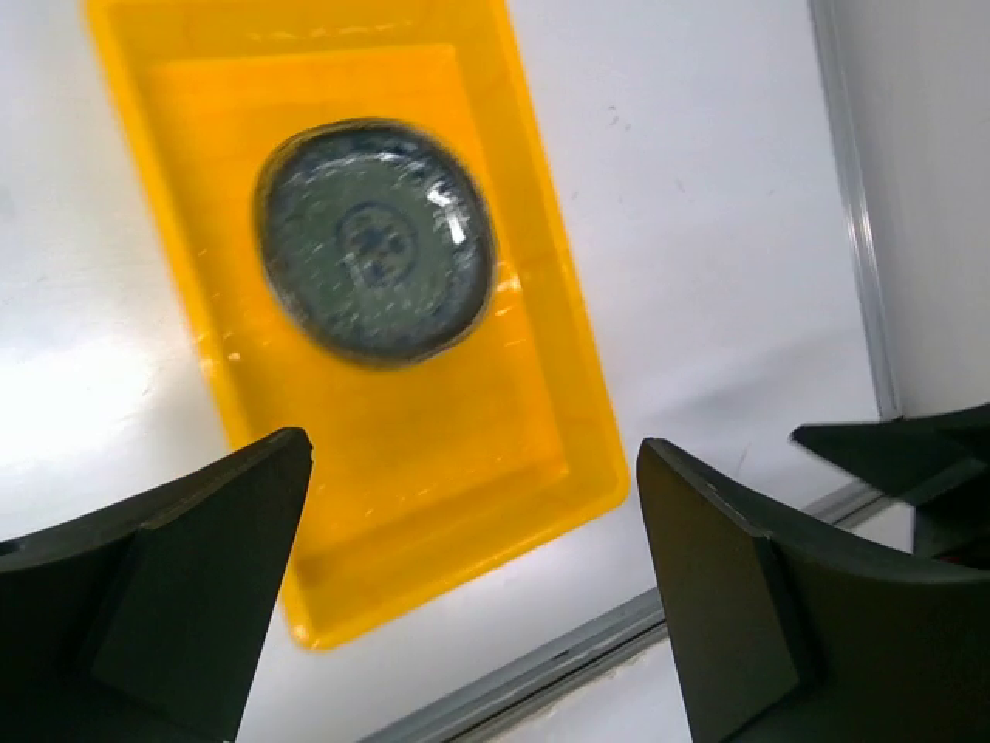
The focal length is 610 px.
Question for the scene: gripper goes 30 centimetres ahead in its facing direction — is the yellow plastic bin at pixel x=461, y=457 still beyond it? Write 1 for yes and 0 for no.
0

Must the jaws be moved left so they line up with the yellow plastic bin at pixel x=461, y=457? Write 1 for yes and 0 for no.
1

